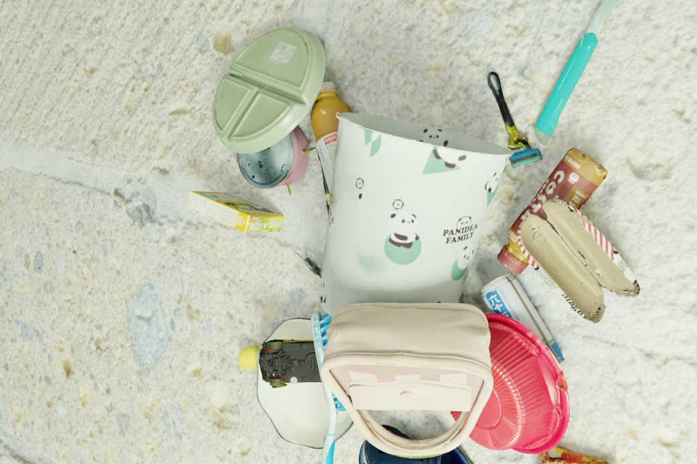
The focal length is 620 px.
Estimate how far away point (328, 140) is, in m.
0.913
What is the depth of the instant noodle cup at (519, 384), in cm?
80.1
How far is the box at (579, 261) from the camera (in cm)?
75.1
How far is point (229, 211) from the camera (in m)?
1.020
